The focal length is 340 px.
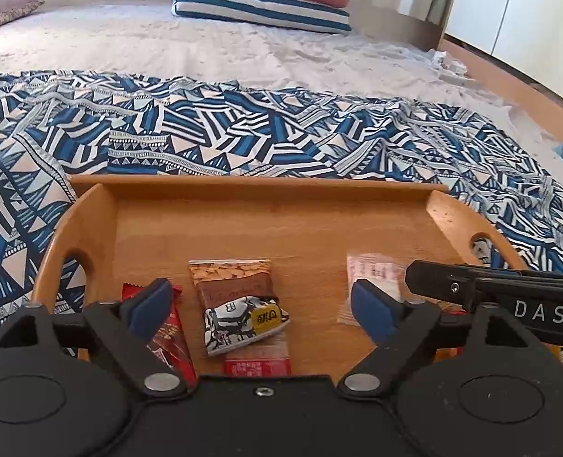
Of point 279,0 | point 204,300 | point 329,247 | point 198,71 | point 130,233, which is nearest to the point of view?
point 204,300

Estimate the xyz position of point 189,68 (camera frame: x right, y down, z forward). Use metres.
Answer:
(-0.161, -0.280, 0.536)

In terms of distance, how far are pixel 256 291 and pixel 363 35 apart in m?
1.327

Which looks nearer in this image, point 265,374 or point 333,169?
point 265,374

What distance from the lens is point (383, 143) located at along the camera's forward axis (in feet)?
1.455

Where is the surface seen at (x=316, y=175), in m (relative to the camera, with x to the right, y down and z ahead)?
(0.037, -0.056, 0.360)

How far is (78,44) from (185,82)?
0.383 metres

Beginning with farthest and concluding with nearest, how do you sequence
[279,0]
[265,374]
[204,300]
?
[279,0]
[204,300]
[265,374]

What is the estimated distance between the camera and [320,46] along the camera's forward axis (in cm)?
89.3

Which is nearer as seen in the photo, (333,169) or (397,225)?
(397,225)

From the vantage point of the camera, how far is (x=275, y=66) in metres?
0.621

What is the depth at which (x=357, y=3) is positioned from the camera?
4.353ft

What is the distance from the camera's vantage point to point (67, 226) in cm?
18.4

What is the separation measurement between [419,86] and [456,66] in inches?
20.15

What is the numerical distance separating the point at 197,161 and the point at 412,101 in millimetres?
512

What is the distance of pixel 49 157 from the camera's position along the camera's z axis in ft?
0.875

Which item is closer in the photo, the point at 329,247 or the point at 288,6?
the point at 329,247

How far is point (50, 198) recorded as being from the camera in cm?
23.1

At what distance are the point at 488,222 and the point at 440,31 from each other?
1.582m

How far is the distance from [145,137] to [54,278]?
0.752ft

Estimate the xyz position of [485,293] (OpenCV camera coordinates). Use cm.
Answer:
(7.7, 2.6, 11.1)

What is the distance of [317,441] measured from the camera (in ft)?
0.160

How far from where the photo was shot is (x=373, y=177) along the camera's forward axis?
38.1 cm
